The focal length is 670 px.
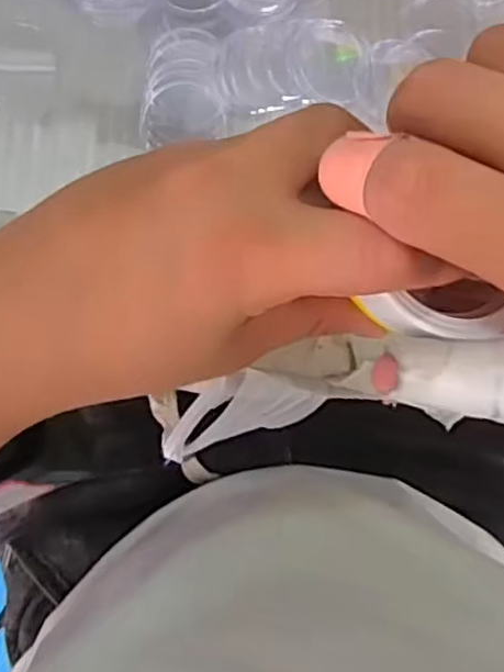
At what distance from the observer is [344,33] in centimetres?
34.1

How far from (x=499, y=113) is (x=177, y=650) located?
0.721 ft

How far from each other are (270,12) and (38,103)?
13.0cm

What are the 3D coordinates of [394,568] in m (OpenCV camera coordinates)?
(0.056, 0.091, 0.318)

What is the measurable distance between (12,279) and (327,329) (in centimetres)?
9.5

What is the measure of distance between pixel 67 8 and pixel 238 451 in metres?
0.284

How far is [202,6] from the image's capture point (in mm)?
320

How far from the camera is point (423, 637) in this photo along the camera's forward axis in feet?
0.954

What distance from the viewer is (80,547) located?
1.386 ft

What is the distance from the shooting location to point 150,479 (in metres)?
0.442

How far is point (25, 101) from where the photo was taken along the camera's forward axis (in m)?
0.316

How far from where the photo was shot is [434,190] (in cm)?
14.0

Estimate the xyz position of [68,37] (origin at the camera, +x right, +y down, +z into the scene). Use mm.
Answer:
(-95, -155, 316)

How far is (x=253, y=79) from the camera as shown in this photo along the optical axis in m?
0.330

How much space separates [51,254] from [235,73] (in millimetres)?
193

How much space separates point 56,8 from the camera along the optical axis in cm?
31.3

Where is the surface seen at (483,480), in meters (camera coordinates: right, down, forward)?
(0.140, 0.082, 0.473)
